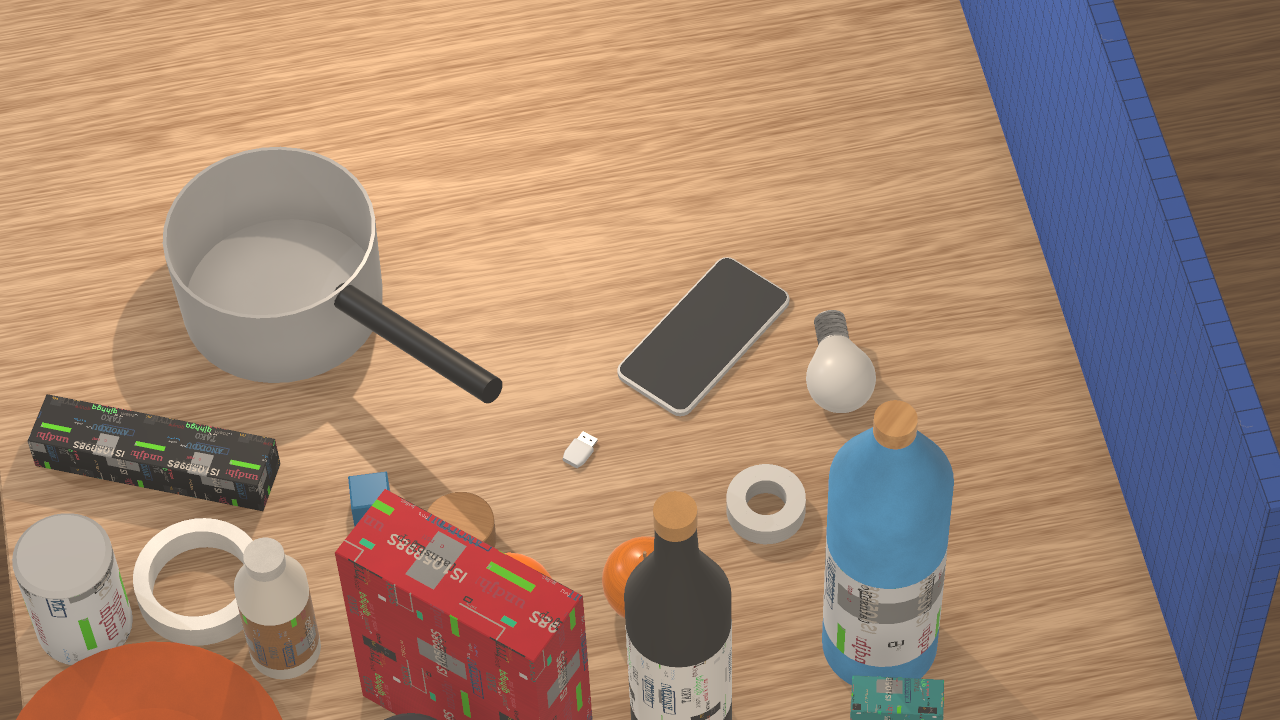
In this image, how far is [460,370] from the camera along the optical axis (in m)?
2.516

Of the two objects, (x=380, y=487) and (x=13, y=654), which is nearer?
(x=380, y=487)

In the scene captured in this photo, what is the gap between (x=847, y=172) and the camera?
2.764 meters

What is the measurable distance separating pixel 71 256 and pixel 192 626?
39.1 centimetres

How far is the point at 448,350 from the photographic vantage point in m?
2.532

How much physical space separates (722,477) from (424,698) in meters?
0.322

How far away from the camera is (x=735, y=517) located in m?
2.554

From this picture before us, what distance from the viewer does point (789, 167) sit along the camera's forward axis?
2.768m

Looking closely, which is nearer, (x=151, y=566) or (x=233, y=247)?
(x=151, y=566)

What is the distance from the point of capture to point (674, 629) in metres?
2.296

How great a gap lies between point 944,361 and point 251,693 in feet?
2.030

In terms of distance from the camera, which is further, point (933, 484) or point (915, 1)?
point (915, 1)

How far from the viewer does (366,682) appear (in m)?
2.470

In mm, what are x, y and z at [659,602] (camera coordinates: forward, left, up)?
(2287, -14, -168)

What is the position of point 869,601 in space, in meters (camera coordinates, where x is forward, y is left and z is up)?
(2.377, -0.166, -0.174)

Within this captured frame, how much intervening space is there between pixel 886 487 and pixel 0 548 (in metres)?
1.668

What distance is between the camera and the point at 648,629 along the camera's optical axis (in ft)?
7.558
